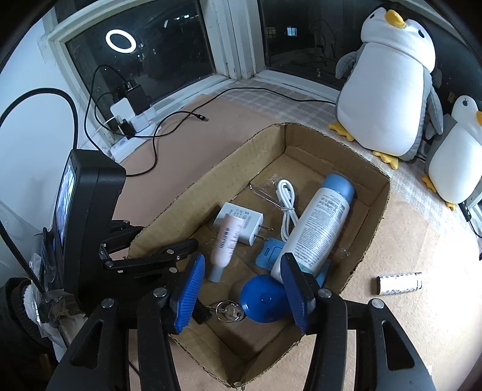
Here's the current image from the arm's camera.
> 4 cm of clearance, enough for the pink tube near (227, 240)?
Yes.
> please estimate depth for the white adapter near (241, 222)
Approx. 18.8 cm.
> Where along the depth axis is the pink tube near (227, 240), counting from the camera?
Approx. 18.0 cm.
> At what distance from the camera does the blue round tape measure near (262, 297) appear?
Approx. 16.3 cm.
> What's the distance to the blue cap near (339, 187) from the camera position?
Approx. 19.3 cm.
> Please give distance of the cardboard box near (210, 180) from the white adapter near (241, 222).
Approx. 5.9 cm.
